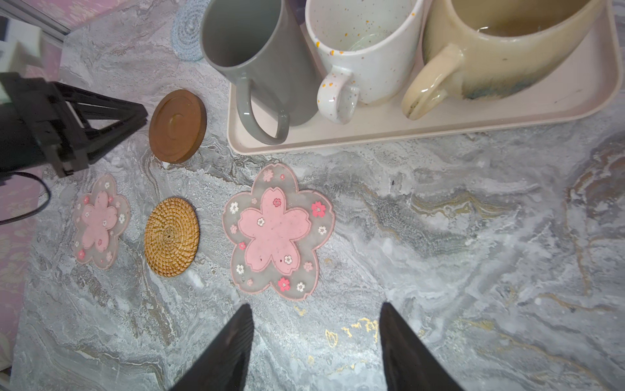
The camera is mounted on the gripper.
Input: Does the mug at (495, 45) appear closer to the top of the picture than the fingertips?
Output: yes
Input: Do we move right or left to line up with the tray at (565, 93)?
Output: right
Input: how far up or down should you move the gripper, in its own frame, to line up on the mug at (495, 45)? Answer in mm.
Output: up: 101 millimeters
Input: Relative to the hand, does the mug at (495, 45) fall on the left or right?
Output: right
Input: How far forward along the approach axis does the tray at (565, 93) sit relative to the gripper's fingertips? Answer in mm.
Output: approx. 141 millimeters
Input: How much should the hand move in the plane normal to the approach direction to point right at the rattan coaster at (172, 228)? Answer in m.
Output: left: 0.206 meters / down: 0.106 meters
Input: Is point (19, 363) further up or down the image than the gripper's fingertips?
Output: down
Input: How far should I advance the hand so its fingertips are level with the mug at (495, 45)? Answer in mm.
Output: approx. 96 millimeters
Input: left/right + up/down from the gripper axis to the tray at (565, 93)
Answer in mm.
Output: right: 219 millimeters / up: 73 millimeters
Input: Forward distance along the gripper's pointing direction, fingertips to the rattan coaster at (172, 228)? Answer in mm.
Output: approx. 207 millimeters
